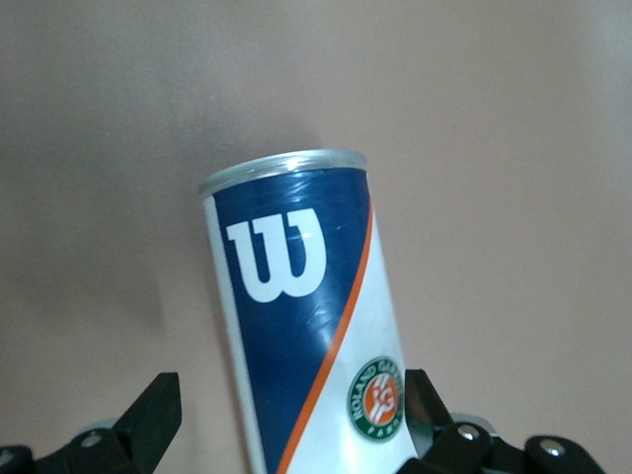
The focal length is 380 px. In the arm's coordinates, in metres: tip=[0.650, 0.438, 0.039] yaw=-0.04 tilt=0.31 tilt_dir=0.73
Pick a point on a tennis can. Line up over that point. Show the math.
Tennis can: at (319, 365)
Where the gripper would land: (293, 377)
Offset right in the picture: about 0.003 m
Offset up in the picture: about 0.013 m
Picture right, in the arm's axes = (cos(yaw), sin(yaw)) = (cos(-0.04), sin(-0.04)) = (0.999, -0.040)
Picture up, in the arm's axes = (-sin(yaw), cos(yaw)) = (0.040, 0.999)
Move = offset right * picture right + offset up * picture up = 0.003 * (0.999, -0.040) + 0.013 * (0.040, 0.999) = (0.004, 0.013) m
New position = tip + move = (0.650, 0.438) + (0.004, 0.013) = (0.654, 0.451) m
Length of the move = sqrt(0.004^2 + 0.013^2) = 0.014 m
Already lined up (within 0.02 m)? 0.014 < 0.02, so yes
